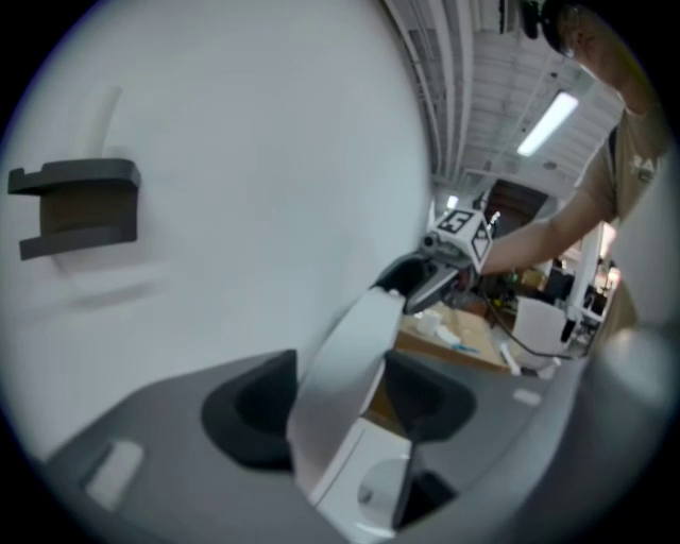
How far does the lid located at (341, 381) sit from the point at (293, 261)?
390mm.

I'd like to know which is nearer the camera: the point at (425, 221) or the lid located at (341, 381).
The lid located at (341, 381).

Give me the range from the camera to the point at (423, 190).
2120mm.

